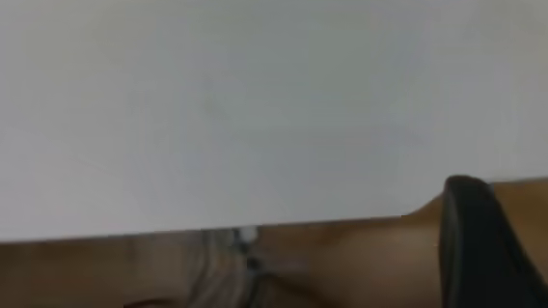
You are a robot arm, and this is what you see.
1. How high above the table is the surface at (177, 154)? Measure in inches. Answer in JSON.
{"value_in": 0.0}
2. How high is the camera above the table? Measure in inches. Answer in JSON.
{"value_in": 19.3}
